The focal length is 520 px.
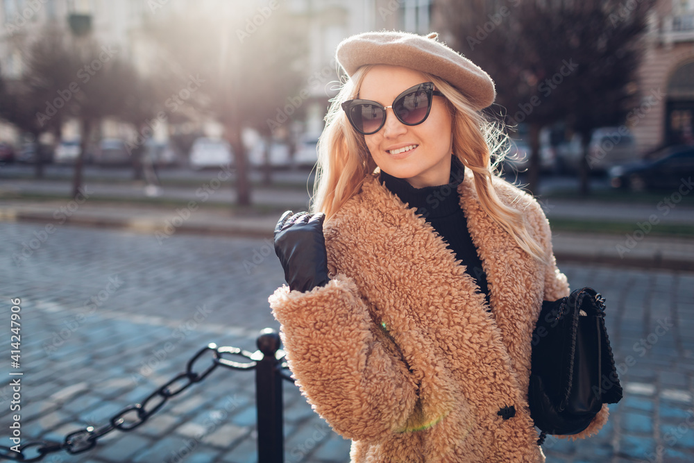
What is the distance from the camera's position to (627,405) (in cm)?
340

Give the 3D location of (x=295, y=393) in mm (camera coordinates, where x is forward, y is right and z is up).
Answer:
(3619, -363, -1141)

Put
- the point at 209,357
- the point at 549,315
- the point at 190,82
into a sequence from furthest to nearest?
the point at 190,82, the point at 209,357, the point at 549,315

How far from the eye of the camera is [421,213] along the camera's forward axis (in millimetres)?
1640

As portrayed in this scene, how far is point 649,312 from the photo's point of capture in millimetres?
5129

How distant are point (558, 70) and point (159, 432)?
10.3 metres

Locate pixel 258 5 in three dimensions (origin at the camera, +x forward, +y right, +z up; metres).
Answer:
(11.80, -2.03, 5.17)

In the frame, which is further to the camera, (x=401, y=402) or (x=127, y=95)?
(x=127, y=95)

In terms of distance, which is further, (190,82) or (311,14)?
(311,14)

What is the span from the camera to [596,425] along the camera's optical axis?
1.71m

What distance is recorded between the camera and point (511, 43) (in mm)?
10656

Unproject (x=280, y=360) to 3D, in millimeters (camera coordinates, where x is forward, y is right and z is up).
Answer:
(2209, -287, -554)

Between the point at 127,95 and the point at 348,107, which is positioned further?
the point at 127,95

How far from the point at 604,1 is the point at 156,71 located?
39.6 feet

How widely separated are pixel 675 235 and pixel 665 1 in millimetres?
10768

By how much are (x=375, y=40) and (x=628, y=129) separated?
23.4m

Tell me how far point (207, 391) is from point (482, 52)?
9.52 meters

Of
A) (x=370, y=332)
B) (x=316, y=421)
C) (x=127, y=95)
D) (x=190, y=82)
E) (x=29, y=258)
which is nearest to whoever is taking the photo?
(x=370, y=332)

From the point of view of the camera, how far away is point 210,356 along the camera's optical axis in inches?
172

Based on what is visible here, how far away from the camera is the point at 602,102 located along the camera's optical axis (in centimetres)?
1213

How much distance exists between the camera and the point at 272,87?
14523mm

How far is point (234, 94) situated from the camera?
11828 mm

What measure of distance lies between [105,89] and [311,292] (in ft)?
60.2
